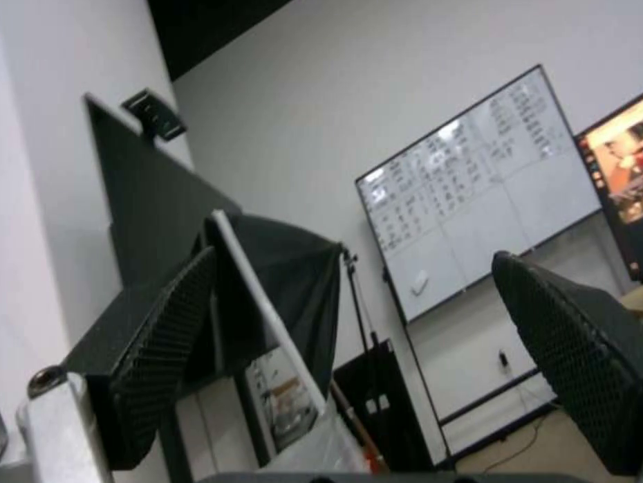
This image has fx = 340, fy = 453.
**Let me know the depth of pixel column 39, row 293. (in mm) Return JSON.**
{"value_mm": 800}

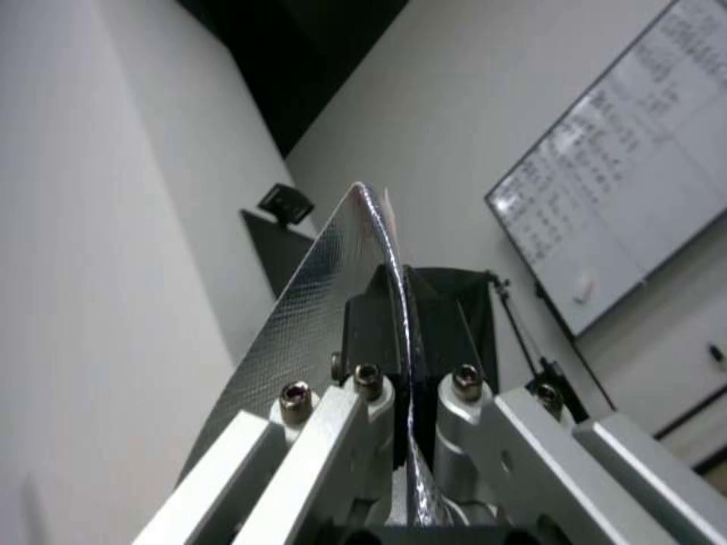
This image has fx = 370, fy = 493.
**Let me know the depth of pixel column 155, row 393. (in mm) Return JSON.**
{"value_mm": 1062}

